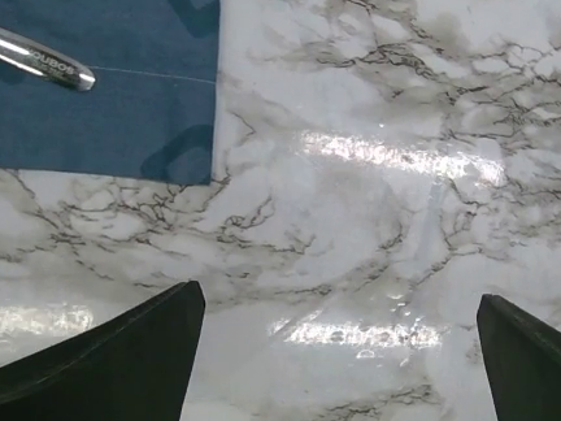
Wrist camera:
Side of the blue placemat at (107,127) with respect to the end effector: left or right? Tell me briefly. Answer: left
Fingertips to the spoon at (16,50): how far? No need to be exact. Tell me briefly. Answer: About 19 cm.
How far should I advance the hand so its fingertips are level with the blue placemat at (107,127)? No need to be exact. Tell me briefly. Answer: I'd say 11 cm.
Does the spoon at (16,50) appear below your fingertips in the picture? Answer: No.
